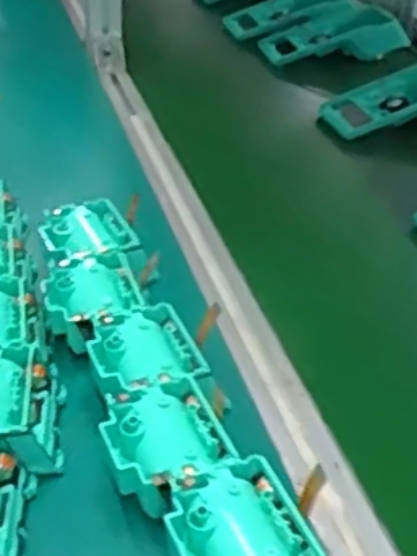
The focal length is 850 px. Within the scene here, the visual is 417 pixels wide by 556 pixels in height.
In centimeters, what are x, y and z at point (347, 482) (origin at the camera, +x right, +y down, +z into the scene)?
(8.1, 12.0, 51.1)

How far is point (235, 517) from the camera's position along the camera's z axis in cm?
43.8

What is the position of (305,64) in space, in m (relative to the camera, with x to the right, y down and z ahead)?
(0.124, -0.274, 1.088)

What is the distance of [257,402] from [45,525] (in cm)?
15.4

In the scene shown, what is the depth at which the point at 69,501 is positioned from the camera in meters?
0.490

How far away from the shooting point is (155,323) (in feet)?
1.858

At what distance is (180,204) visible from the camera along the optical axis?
0.750 m

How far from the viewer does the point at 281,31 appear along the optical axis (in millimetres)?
1151

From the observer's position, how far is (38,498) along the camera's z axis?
0.491 metres

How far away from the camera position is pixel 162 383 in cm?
51.2

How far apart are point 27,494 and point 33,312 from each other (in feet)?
0.537

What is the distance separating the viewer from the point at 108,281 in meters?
0.609

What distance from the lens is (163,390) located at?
1.673ft

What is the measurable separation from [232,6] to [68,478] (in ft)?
2.994

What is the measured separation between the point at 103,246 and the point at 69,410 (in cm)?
14.6

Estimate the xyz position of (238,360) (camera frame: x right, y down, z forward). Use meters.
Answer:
(0.019, 0.055, 0.572)

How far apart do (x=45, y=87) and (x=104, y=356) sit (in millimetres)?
663
